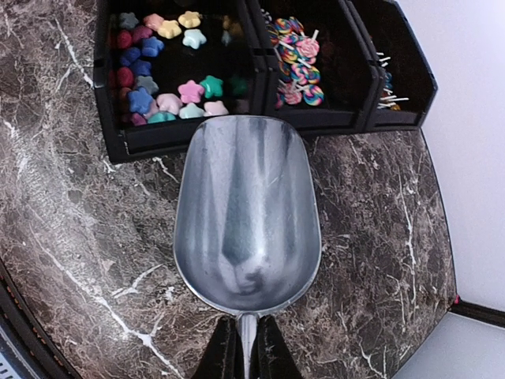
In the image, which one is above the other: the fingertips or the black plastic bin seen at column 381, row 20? The black plastic bin seen at column 381, row 20.
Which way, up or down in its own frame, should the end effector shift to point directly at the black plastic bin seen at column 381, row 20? Up.
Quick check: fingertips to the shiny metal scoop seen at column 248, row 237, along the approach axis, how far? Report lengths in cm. Roughly 2.6 cm.
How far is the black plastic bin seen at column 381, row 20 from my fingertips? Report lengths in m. Roughly 0.399 m.
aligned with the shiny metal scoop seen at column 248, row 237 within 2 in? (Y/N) Y.
